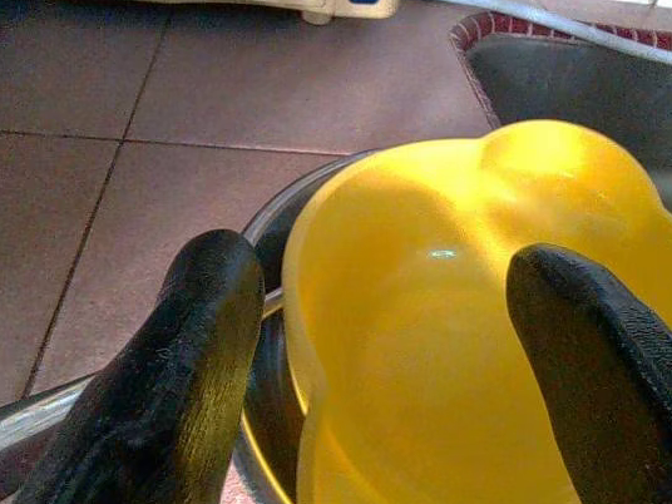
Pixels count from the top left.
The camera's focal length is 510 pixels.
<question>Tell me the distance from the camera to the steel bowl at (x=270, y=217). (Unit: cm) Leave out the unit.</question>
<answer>15.8</answer>
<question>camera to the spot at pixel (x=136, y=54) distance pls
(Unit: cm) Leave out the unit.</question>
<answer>27.7</answer>
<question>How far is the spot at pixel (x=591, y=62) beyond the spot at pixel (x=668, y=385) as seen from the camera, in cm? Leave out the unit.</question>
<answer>34.4</answer>
